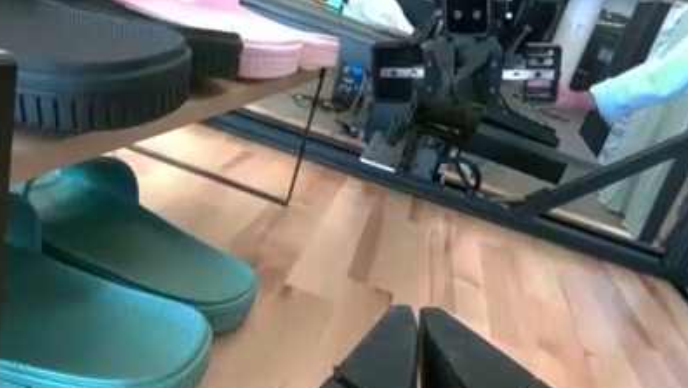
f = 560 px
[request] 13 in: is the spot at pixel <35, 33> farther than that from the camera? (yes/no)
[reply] No.
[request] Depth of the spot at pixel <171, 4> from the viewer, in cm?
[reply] 43
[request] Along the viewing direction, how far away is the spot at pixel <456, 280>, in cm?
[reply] 52
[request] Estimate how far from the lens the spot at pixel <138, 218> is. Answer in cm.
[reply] 39
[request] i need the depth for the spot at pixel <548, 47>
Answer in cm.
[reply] 56
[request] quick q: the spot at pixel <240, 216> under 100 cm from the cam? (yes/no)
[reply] Yes.
